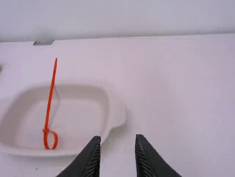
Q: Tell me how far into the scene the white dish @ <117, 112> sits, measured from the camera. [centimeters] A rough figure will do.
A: 25 centimeters
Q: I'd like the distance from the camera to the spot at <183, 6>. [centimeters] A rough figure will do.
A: 46 centimeters
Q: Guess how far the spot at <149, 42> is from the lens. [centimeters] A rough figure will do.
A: 48 centimeters
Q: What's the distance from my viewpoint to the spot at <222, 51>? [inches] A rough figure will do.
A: 17 inches
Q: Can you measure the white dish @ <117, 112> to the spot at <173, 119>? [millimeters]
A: 112 millimeters
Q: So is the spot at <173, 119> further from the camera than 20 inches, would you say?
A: No
